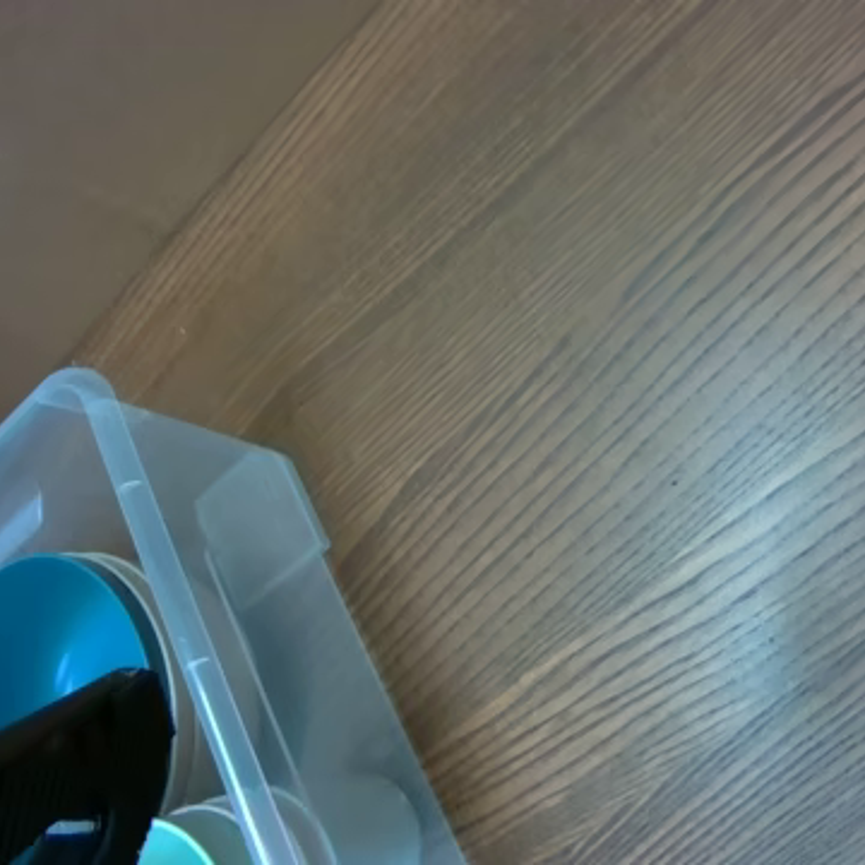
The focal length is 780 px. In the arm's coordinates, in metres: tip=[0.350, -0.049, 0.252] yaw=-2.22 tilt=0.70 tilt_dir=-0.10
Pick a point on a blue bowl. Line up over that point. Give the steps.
Blue bowl: pixel (44, 633)
Where the gripper would land: (774, 597)
Offset right in the picture: about -0.385 m
Offset up in the picture: about -0.030 m
Picture right, in the arm's axes = (cos(yaw), sin(yaw)) = (cos(-2.22), sin(-2.22)) = (-0.605, -0.797)
Picture up, in the arm's axes = (-sin(yaw), cos(yaw)) = (0.797, -0.605)
Move = offset right * picture right + offset up * picture up = -0.385 * (-0.605, -0.797) + (-0.030) * (0.797, -0.605) = (0.209, 0.325) m
Goal = tip + move = (0.350, -0.049) + (0.209, 0.325) = (0.559, 0.276) m
Length of the move = sqrt(0.209^2 + 0.325^2) = 0.386 m
Already lined up (within 0.02 m)? 0.386 >= 0.02, so no
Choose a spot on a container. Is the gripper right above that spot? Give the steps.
Container: pixel (241, 580)
Where the gripper would land: (774, 597)
Offset right in the picture: about -0.293 m
Offset up in the picture: about 0.000 m
Picture right, in the arm's axes = (cos(yaw), sin(yaw)) = (cos(-2.22), sin(-2.22)) = (-0.605, -0.797)
Picture up, in the arm's axes = (-sin(yaw), cos(yaw)) = (0.797, -0.605)
Move = offset right * picture right + offset up * picture up = -0.293 * (-0.605, -0.797) + 0.000 * (0.797, -0.605) = (0.177, 0.234) m
Goal = tip + move = (0.350, -0.049) + (0.177, 0.234) = (0.527, 0.185) m
Length of the move = sqrt(0.177^2 + 0.234^2) = 0.293 m
Lined up (within 0.02 m)? 0.293 >= 0.02, so no
